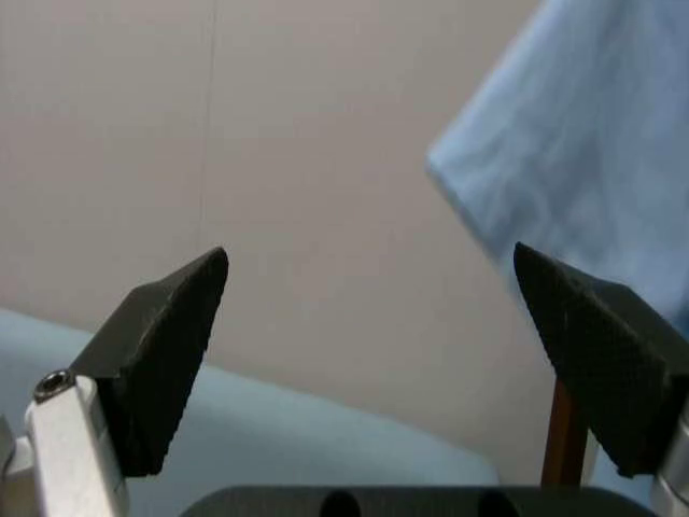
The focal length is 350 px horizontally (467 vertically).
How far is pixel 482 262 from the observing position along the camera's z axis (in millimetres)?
636

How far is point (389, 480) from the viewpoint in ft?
1.959
